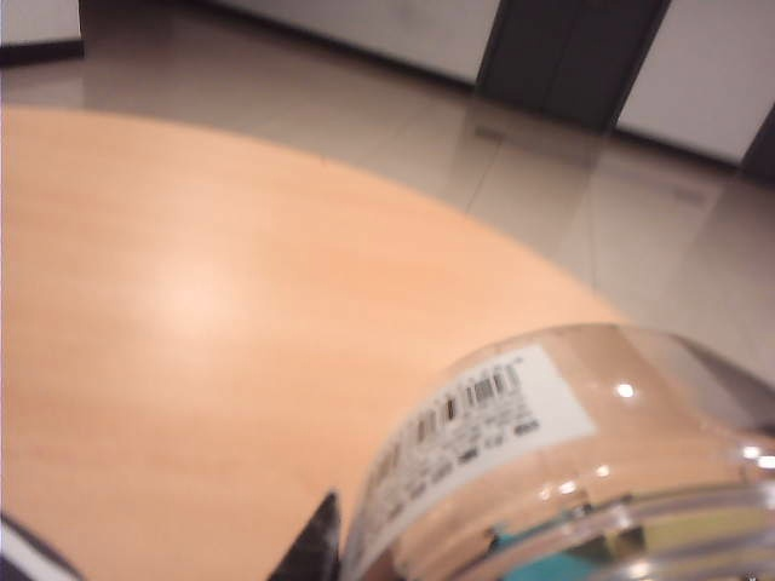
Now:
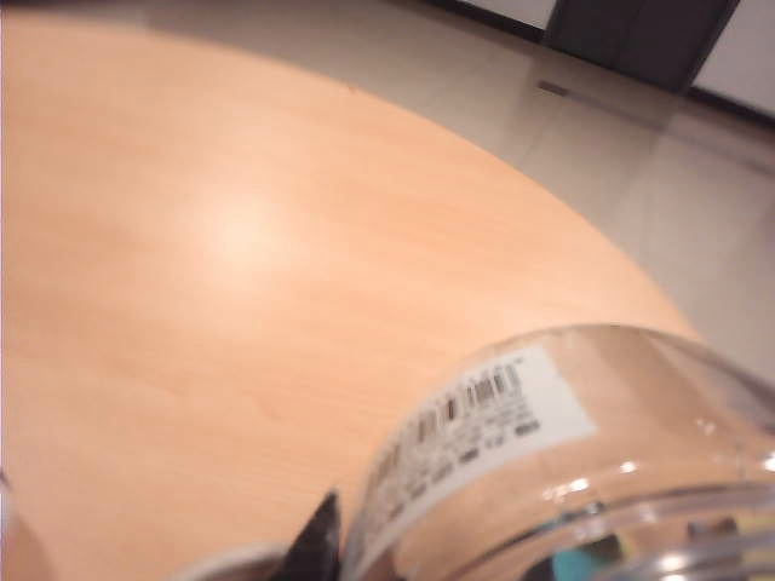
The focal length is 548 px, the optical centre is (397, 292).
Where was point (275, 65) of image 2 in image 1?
[241, 145]
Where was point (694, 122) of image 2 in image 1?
[621, 158]
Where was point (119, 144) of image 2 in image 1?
[104, 239]
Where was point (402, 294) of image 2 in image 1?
[399, 361]
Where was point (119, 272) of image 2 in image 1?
[127, 370]
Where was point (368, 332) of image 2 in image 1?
[374, 402]
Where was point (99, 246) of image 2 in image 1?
[103, 345]
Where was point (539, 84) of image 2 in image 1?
[475, 132]
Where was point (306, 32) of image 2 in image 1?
[248, 97]
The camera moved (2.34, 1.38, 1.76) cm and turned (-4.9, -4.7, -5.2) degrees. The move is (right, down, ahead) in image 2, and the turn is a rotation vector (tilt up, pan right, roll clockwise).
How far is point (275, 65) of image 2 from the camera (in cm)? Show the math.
In image 1: (241, 145)
Lens distortion: small
Corrected for the turn = (241, 145) rotated by (4.9, 4.7, 5.2) degrees = (301, 85)
Parallax in x = 301 − 275 = 26 px
Pixels from centre = 301 − 397 = -96 px
Depth = (focal length × move right − pixels from centre × move ahead) / parallax = (548 × 2.34 − (-96) × 1.76) / 26 = (1282.32 − (-168.96)) / 26 = 1451.28 / 26 = 55.8 cm
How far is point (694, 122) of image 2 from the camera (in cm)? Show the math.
In image 1: (621, 158)
Lens distortion: small
Corrected for the turn = (621, 158) rotated by (4.9, 4.7, 5.2) degrees = (696, 125)
Parallax in y = 125 − 122 = 3 px, too small to triangulate
Estimated depth ≈ 368.2 cm
